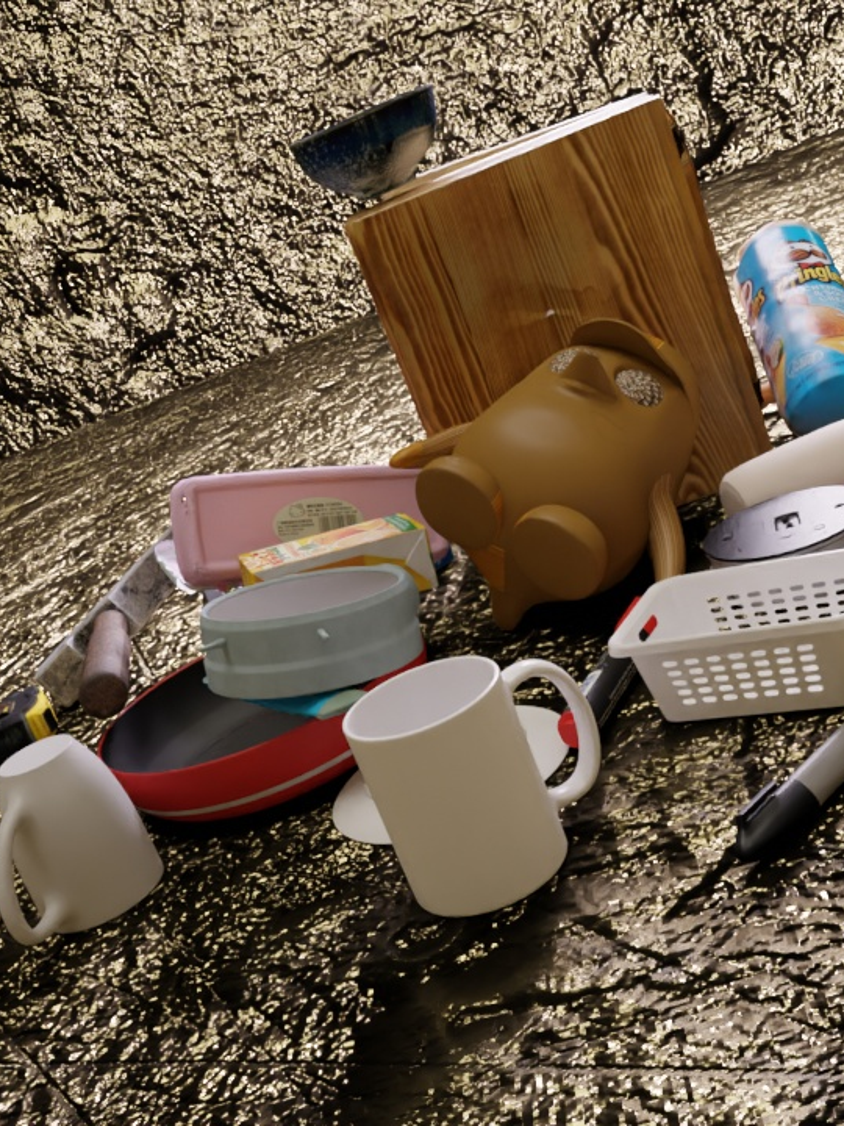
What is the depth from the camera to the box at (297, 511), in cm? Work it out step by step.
Opposite edges: (173, 535), (422, 515)
Actual span across the line of sight ≈ 17.8 cm
Span in pixels = √((422 − 173)² + (535 − 515)²) = 250 px
Focal length ≈ 1430 px
Distance = focal length × actual span / span in pixels = 1430 × 17.8 / 250 = 101.8 cm
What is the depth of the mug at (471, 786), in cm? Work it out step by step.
Opposite edges: (432, 661), (530, 894)
Actual span across the line of sight ≈ 11.4 cm
Span in pixels = √((530 − 432)² + (894 − 661)²) = 253 px
Distance = focal length × actual span / span in pixels = 1430 × 11.4 / 253 = 64.4 cm
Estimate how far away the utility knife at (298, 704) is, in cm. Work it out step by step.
Opposite edges: (244, 701), (359, 686)
Actual span across the line of sight ≈ 6.5 cm
Span in pixels = √((359 − 244)² + (701 − 686)²) = 116 px
Distance = focal length × actual span / span in pixels = 1430 × 6.5 / 116 = 80.1 cm
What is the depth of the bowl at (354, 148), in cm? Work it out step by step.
Opposite edges: (294, 159), (435, 97)
Actual span across the line of sight ≈ 11.4 cm
Span in pixels = √((435 − 294)² + (159 − 97)²) = 154 px
Distance = focal length × actual span / span in pixels = 1430 × 11.4 / 154 = 105.9 cm
